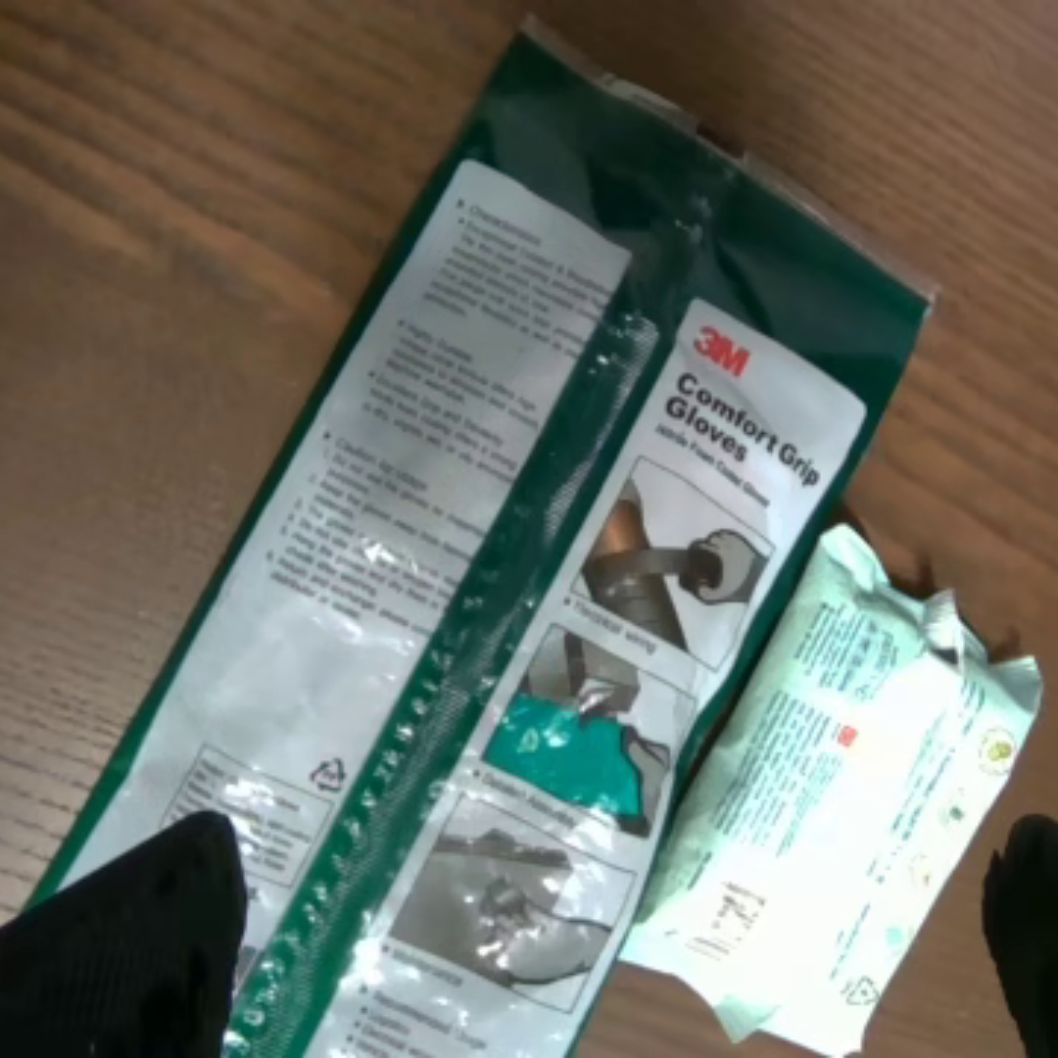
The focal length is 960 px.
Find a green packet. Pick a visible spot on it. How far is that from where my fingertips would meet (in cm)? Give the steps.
Where the fingertips would meet: at (599, 868), depth ~ 9.5 cm
Green packet: at (495, 598), depth ~ 23.9 cm
Forward = object depth - fingertip depth = 23.9 - 9.5 = 14.4 cm
Right of the fingertips ~ -2.7 cm
Down from the fingertips ~ -1.7 cm
Distance = sqrt(forward**2 + right**2 + down**2) = sqrt(14.4**2 + (-2.7)**2 + (-1.7)**2) = 14.7 cm
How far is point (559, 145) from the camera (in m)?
0.25
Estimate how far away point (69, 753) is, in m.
0.23
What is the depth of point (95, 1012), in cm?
7.0
